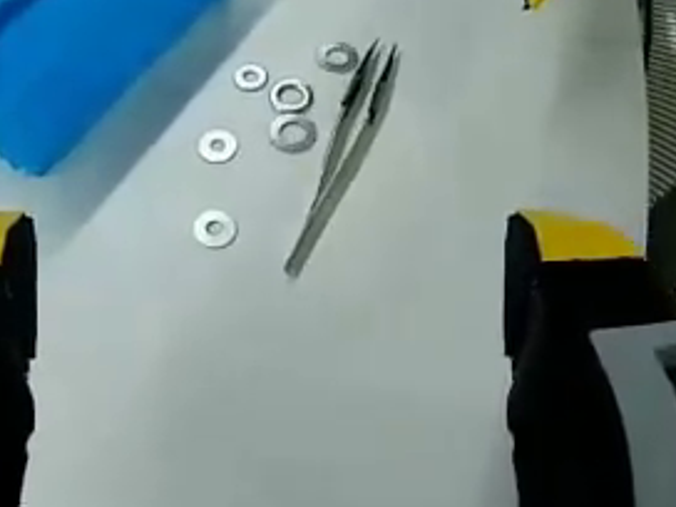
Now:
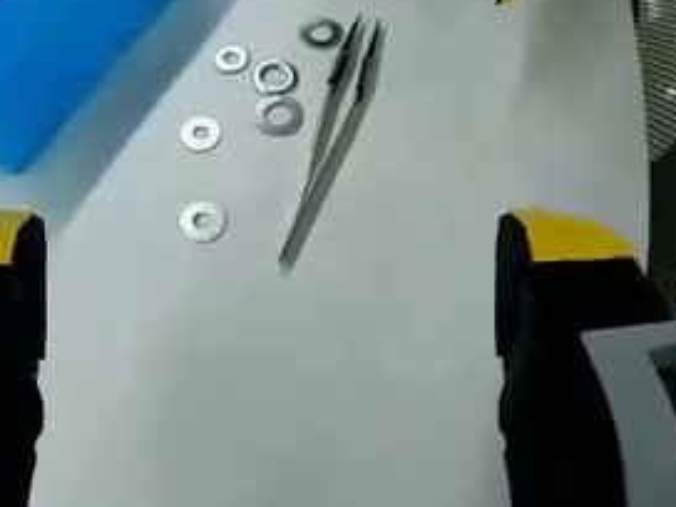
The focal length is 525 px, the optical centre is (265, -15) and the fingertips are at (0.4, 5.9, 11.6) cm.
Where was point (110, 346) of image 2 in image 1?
[120, 350]
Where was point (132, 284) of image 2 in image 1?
[144, 286]
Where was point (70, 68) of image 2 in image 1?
[96, 79]
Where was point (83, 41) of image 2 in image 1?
[109, 53]
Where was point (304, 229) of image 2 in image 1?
[311, 241]
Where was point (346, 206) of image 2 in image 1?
[356, 221]
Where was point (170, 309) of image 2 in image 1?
[179, 311]
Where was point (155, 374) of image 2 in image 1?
[163, 378]
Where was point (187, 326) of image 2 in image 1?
[194, 328]
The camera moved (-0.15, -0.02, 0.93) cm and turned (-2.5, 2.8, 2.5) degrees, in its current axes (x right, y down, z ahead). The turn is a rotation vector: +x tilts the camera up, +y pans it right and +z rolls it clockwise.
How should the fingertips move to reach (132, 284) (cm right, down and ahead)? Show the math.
Match in image 1: (144, 286)
Lens distortion: too large to triangulate
Depth by eye ~ 15.5 cm
Right of the camera ~ -4.6 cm
Down from the camera ~ 10.3 cm
From the fingertips = (right, down, depth) - fingertips = (-4.6, 10.3, 15.5) - (0.4, 5.9, 11.6) = (-5.0, 4.4, 3.9) cm
Between the fingers? no
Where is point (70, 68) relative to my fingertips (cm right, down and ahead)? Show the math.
Match in image 1: (96, 79)
Lens distortion: small
Without the rotation = (96, 79) rotated by (2.5, -2.8, -2.5) degrees = (72, 65)
Parallax in y = 65 - 68 = -3 px, too small to triangulate
Depth by eye ~ 19.9 cm
Right of the camera ~ -7.8 cm
Down from the camera ~ 3.3 cm
From the fingertips = (right, down, depth) - fingertips = (-7.8, 3.3, 19.9) - (0.4, 5.9, 11.6) = (-8.2, -2.6, 8.3) cm
Between the fingers? no
